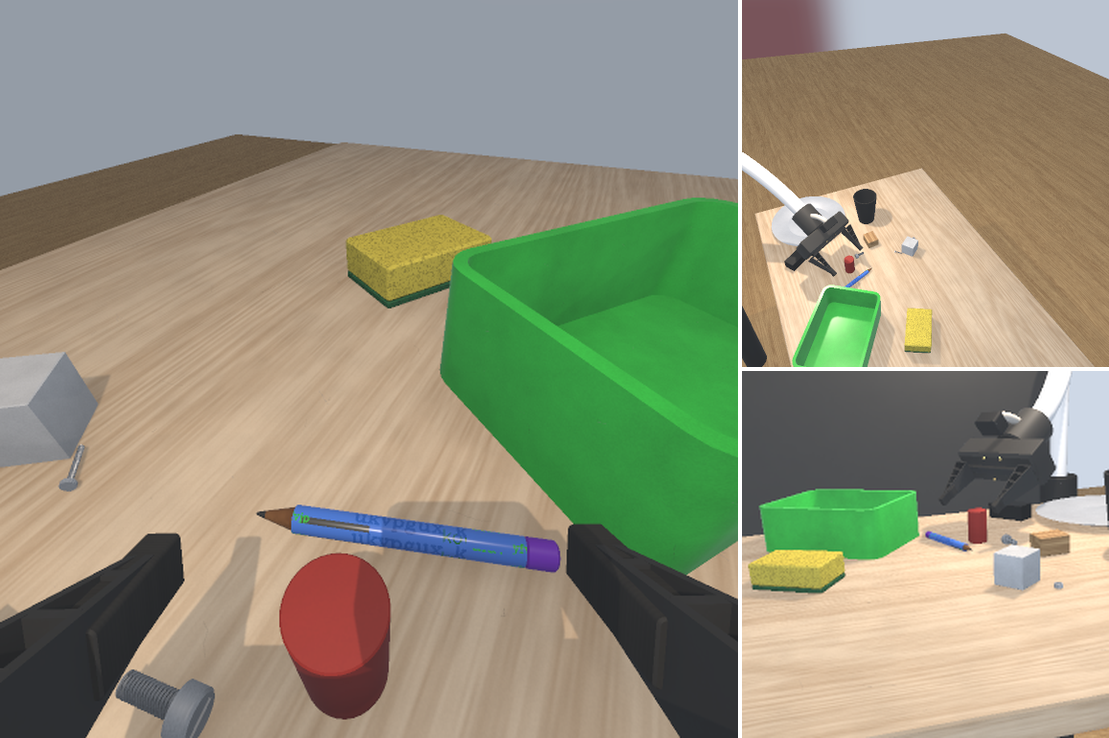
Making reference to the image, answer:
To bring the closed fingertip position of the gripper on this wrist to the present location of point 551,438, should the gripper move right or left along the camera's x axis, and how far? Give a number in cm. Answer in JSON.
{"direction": "right", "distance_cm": 7.7}

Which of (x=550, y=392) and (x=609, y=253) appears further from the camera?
(x=609, y=253)

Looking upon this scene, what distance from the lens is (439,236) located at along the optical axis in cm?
33.3

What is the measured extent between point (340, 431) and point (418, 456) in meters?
0.044

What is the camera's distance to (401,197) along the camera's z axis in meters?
0.525

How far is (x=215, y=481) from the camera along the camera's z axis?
196mm

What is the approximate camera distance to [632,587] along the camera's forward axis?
0.083 metres

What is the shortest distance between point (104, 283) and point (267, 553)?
30.9cm

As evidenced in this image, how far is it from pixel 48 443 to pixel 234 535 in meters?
0.109

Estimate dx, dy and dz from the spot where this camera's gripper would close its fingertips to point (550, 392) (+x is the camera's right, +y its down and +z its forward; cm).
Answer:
(7.3, -4.1, 5.6)

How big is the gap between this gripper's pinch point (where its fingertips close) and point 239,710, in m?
0.076

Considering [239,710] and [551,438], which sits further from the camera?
[551,438]

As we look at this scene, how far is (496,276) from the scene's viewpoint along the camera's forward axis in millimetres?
231

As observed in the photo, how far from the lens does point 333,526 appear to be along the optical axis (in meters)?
0.165

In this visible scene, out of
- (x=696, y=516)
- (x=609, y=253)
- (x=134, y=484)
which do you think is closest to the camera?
(x=696, y=516)

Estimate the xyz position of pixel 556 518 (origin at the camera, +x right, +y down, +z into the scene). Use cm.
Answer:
(8.3, 6.6, 17.7)

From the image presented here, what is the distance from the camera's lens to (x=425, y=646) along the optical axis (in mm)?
142

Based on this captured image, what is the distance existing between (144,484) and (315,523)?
92 millimetres

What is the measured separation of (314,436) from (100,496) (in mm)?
104

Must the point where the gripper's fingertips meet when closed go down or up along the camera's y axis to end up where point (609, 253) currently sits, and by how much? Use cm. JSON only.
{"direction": "up", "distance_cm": 12.6}

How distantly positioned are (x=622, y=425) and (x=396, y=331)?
0.569ft

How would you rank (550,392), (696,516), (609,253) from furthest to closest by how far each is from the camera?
(609,253) → (550,392) → (696,516)

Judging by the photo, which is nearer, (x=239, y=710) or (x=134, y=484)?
(x=239, y=710)

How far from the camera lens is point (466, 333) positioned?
0.685ft

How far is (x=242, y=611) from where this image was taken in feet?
0.498

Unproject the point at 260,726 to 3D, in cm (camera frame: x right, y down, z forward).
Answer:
(-3.4, 11.2, 12.6)

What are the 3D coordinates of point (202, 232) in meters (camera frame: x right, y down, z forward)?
(-0.184, -0.151, 0.445)
